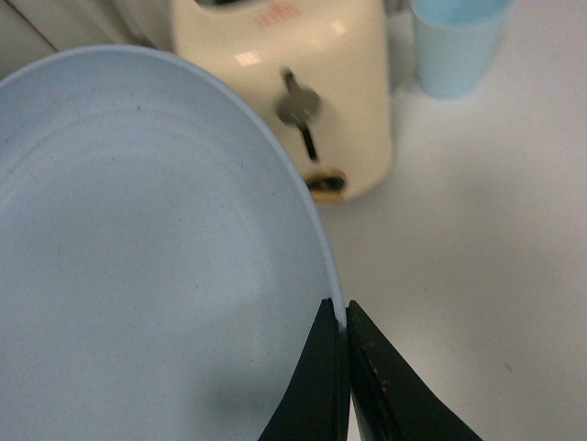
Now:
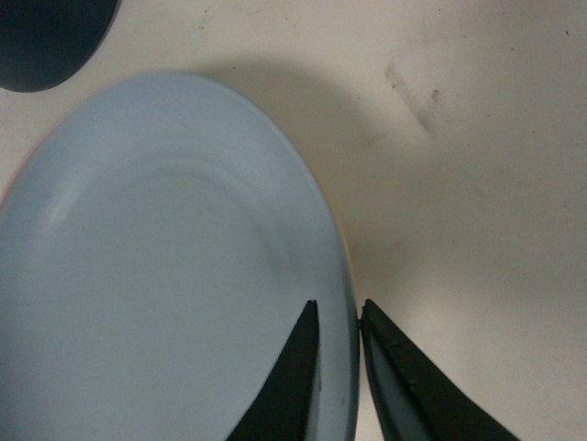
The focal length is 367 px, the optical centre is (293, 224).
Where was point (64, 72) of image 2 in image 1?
out of view
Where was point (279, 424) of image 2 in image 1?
on the gripper
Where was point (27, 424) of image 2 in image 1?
out of view
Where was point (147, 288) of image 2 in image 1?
out of view
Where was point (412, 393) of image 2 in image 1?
on the gripper
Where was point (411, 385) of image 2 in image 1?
on the gripper
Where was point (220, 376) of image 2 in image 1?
out of view
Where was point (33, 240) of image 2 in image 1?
out of view
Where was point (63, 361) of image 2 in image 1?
out of view
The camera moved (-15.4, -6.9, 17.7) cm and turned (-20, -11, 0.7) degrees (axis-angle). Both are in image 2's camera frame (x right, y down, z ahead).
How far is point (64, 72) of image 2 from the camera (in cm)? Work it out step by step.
In image 1: out of view, so can't triangulate
Estimated depth ≈ 22.7 cm
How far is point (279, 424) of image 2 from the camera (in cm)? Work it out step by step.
In image 1: it moves with the camera, so can't triangulate
Estimated depth ≈ 6.0 cm
